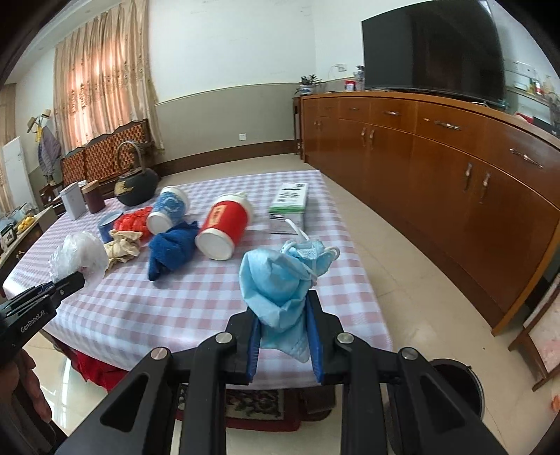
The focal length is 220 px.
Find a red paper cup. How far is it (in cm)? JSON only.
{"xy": [224, 224], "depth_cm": 27.0}
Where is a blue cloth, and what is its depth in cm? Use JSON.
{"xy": [168, 252], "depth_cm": 25.3}
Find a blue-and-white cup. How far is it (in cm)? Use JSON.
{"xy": [168, 210], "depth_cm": 34.0}
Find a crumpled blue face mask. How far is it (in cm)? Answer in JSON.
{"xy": [280, 280], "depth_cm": 9.9}
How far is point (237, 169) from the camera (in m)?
2.21
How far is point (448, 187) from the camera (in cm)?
67.3
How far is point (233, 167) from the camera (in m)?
2.31
